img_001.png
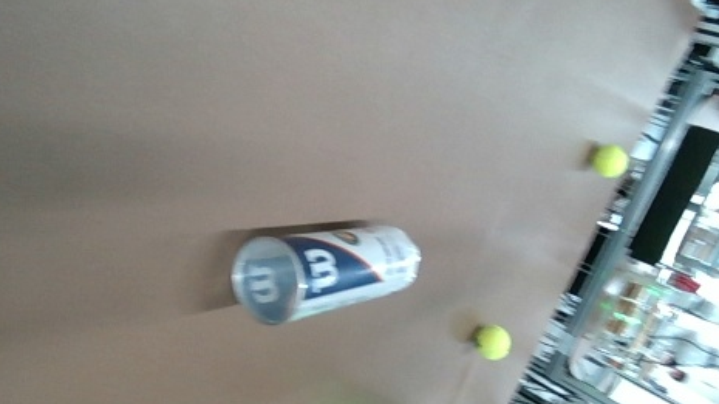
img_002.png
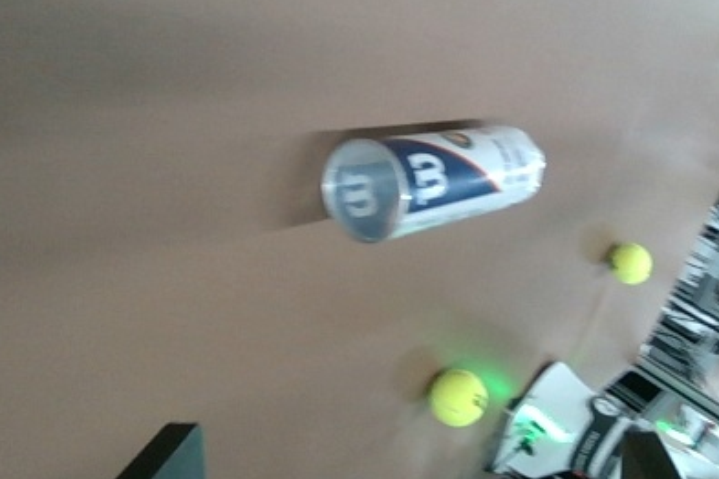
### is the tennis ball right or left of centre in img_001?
right

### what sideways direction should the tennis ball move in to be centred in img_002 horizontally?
left

